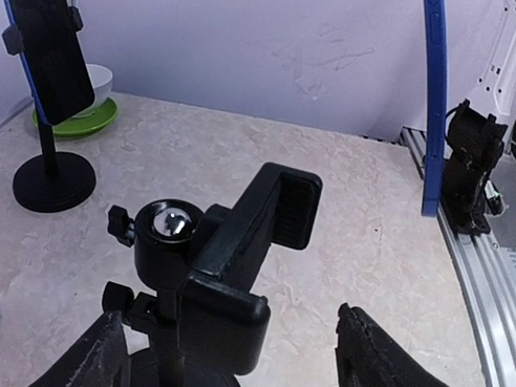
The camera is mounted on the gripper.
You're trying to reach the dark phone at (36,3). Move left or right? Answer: Left.
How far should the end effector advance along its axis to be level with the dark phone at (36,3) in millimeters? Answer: Approx. 278 mm.
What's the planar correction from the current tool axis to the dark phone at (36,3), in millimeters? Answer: Left: 186 mm, then up: 75 mm.
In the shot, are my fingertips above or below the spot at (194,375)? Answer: Above.
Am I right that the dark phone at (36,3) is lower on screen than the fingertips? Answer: No.
